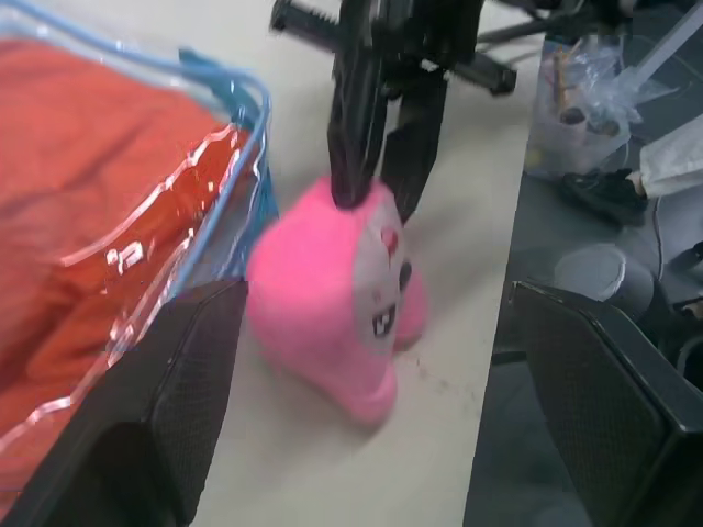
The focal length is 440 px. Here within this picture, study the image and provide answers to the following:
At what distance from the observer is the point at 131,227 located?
0.17 metres

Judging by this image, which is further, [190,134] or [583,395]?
[190,134]

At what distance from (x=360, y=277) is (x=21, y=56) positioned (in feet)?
0.72

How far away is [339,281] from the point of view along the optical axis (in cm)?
14.1

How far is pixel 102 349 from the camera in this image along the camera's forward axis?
0.16 m

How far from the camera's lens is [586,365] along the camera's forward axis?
7.3 cm

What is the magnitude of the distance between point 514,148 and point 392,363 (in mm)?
164

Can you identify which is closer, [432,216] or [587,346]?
[587,346]

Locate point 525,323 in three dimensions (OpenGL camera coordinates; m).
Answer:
(0.039, -0.013, -0.098)

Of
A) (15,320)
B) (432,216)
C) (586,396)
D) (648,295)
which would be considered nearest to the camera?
(586,396)

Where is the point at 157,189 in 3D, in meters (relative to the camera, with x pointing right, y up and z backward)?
(-0.082, 0.032, -0.183)

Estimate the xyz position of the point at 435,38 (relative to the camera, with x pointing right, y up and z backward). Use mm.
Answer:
(35, 94, -179)

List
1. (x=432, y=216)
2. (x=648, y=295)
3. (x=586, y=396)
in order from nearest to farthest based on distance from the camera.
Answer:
(x=586, y=396) < (x=432, y=216) < (x=648, y=295)

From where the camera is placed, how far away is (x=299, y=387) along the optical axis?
185mm

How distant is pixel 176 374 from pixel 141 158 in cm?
15.6

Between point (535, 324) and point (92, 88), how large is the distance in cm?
22.7

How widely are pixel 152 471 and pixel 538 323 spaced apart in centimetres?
7.6

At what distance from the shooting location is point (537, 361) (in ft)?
0.29

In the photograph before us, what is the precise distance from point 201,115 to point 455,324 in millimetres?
162

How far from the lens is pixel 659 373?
0.206 ft

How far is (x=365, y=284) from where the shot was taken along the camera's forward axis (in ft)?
0.48

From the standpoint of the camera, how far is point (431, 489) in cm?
17.7

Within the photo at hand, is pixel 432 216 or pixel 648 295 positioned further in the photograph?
pixel 648 295
